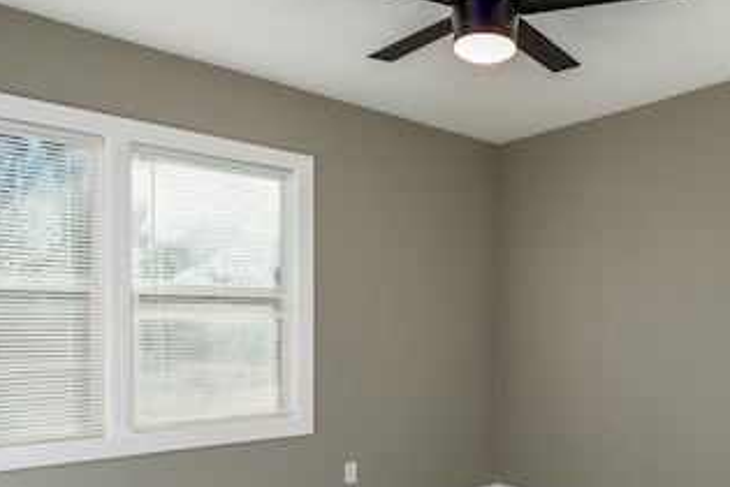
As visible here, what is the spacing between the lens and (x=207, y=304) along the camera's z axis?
3889 millimetres

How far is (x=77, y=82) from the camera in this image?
11.9 ft

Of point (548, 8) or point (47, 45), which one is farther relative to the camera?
point (47, 45)

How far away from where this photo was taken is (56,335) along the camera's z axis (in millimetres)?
3485

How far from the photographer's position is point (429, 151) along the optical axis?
476 centimetres

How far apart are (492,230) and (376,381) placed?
1.50m

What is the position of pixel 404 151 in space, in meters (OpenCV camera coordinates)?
(0.29, -0.59, 4.63)

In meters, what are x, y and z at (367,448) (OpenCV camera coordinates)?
(0.02, 1.31, 4.24)

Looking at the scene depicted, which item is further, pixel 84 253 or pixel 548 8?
pixel 84 253

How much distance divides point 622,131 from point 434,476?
263 centimetres

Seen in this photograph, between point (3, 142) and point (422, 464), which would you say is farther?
point (422, 464)

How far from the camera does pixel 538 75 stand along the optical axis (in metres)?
3.71

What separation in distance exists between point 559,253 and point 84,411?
2963mm

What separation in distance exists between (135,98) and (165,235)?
2.21 feet

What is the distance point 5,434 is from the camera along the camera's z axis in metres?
3.32

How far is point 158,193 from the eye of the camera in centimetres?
380

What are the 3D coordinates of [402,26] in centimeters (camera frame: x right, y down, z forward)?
(20, -99, 331)

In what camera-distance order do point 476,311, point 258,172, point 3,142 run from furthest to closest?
point 476,311
point 258,172
point 3,142

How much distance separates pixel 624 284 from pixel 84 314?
3003 mm

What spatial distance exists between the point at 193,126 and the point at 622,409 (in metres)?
2.97

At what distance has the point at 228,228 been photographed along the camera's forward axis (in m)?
4.00

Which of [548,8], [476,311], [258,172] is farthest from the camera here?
[476,311]

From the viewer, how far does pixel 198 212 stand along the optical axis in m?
3.92
